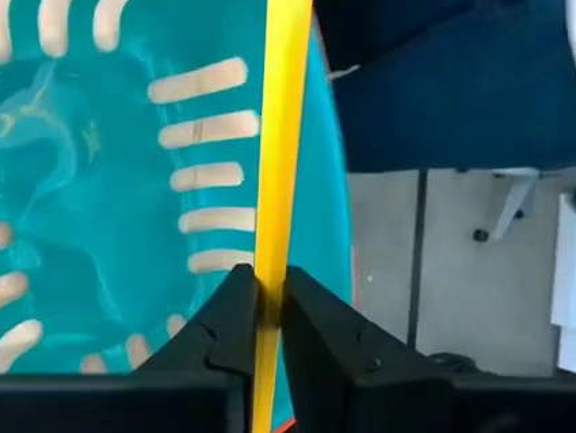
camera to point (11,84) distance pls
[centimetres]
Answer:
about 18.7 cm
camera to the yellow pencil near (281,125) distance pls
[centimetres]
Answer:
about 8.4 cm
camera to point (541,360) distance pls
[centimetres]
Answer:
about 212.9 cm
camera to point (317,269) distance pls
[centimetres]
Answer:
about 23.8 cm
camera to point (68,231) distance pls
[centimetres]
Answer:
about 21.8 cm
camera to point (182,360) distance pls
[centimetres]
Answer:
about 6.1 cm
